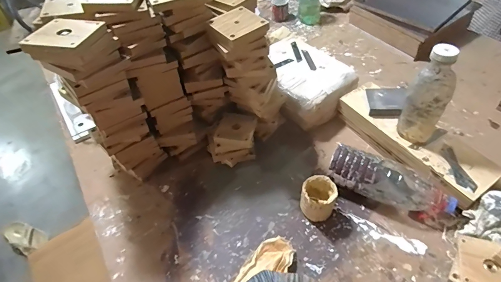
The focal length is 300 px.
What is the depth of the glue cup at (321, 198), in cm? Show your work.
Edges: (318, 175), (318, 222)
Actual span ≈ 9.5 cm
Span in the image = 222 - 175 = 47 px
Distance = focal length · actual span / span in the image = 300 · 9.5 / 47 = 60.6 cm
